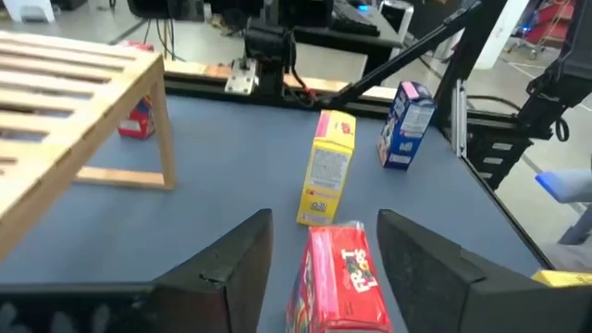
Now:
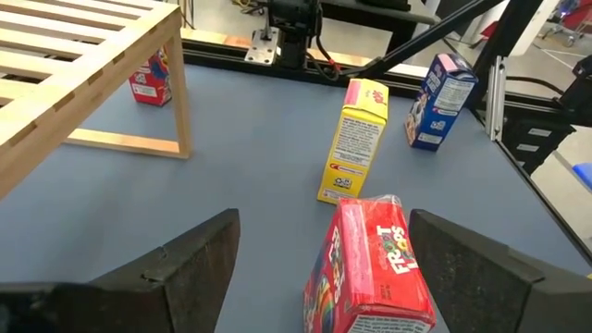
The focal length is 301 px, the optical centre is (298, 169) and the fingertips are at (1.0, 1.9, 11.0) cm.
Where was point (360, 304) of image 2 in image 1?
[327, 320]
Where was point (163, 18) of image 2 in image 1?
[146, 69]
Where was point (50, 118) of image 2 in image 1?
[51, 174]
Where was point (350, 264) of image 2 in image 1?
[318, 286]
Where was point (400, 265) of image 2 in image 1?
[362, 284]
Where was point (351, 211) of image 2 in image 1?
[319, 238]
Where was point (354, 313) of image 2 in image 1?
[323, 328]
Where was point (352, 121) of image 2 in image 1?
[323, 152]
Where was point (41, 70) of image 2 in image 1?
[39, 128]
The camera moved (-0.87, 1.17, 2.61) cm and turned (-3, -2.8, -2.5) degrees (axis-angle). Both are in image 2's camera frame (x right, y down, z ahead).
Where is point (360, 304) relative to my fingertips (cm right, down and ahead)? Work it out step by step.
Same point in image 1: (327, 320)
Lens distortion: small
Without the rotation = (327, 320) rotated by (3, 2.8, 2.5) degrees = (335, 303)
Disparity in x = 335 - 360 = -25 px
Pixels from centre = 335 - 298 = 37 px
Depth = (focal length * move right - pixels from centre * move ahead) / disparity = (301 * (-0.87) - 37 * 2.61) / (-25) = (-261.87 - 96.57) / (-25) = -358.44 / (-25) = 14.3 cm
Right of the camera = (x - centre x) * depth / focal length = (360 - 298) * 14.3 / 301 = 2.9 cm
Down from the camera = (y - centre y) * depth / focal length = (304 - 169) * 14.3 / 301 = 6.4 cm
From the fingertips = (right, down, depth) - fingertips = (2.9, 6.4, 14.3) - (1.0, 1.9, 11.0) = (1.9, 4.5, 3.3) cm
Between the fingers? no
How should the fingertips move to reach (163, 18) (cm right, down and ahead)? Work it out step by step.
Same point in image 1: (146, 69)
Lens distortion: small
Without the rotation = (146, 69) rotated by (3, 2.8, 2.5) degrees = (166, 47)
Disparity in y = 47 - 18 = 29 px
Pixels from centre = 47 - 169 = -122 px
Depth = (focal length * move down - pixels from centre * move ahead) / disparity = (301 * 1.17 - (-122) * 2.61) / 29 = (352.17 - (-318.42)) / 29 = 670.59 / 29 = 23.1 cm
Right of the camera ≈ -10.5 cm
Down from the camera ≈ -11.7 cm
From the fingertips = (right, down, depth) - fingertips = (-10.5, -11.7, 23.1) - (1.0, 1.9, 11.0) = (-11.5, -13.6, 12.1) cm
Between the fingers? no
